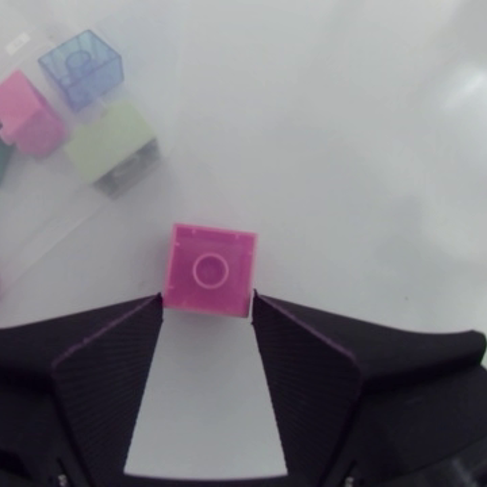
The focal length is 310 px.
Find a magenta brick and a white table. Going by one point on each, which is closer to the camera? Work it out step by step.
Magenta brick: pixel (215, 272), depth: about 11.1 cm
White table: pixel (395, 163), depth: about 14.0 cm
Compare the depths: 11.1 < 14.0
Closer to the camera: magenta brick
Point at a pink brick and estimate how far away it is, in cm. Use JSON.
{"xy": [27, 111], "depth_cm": 11.2}
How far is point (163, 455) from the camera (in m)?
0.12
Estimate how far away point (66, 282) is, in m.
0.13
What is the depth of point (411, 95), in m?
0.15
